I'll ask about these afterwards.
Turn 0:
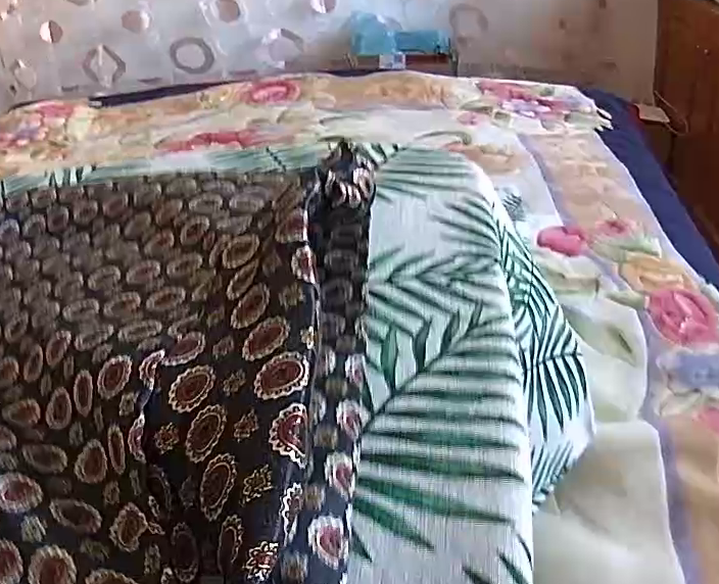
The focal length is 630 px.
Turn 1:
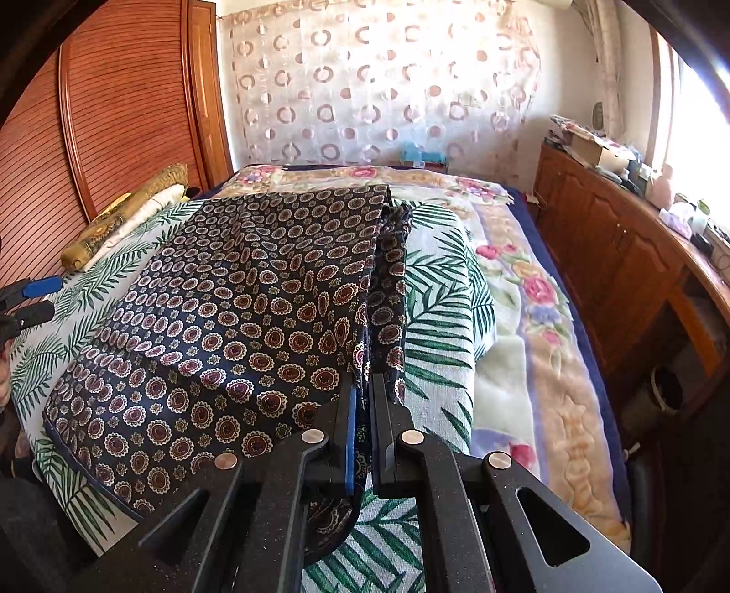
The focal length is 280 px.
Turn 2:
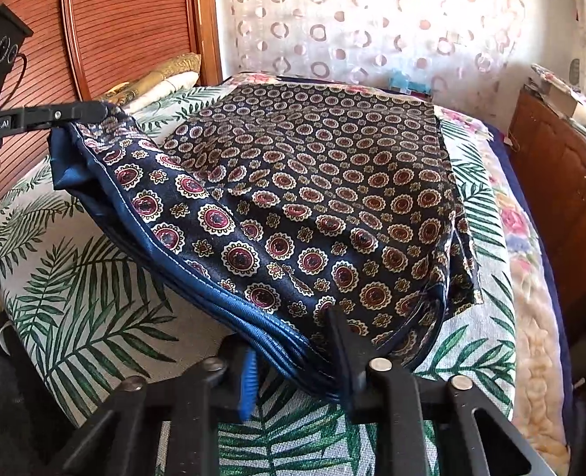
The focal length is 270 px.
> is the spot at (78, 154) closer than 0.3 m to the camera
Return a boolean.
true
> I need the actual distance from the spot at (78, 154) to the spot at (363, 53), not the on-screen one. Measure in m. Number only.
2.07
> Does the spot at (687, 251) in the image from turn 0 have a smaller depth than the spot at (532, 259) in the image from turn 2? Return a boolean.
false
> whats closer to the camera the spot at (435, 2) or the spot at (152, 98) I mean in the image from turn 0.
spot at (152, 98)
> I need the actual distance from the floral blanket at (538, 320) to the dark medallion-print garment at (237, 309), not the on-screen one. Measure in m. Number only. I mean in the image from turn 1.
0.65
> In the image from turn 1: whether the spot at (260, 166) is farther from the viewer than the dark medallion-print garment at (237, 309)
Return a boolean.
true
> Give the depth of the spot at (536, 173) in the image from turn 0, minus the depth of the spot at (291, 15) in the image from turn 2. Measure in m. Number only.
-0.50
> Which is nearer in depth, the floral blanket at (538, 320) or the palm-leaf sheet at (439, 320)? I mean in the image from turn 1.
palm-leaf sheet
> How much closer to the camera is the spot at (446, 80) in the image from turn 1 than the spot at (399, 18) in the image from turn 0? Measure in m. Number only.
0.58
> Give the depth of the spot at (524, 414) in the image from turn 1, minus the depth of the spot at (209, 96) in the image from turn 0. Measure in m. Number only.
-1.02
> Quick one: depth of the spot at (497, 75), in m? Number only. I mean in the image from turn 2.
1.26
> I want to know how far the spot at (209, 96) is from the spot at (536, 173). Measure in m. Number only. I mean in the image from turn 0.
0.78
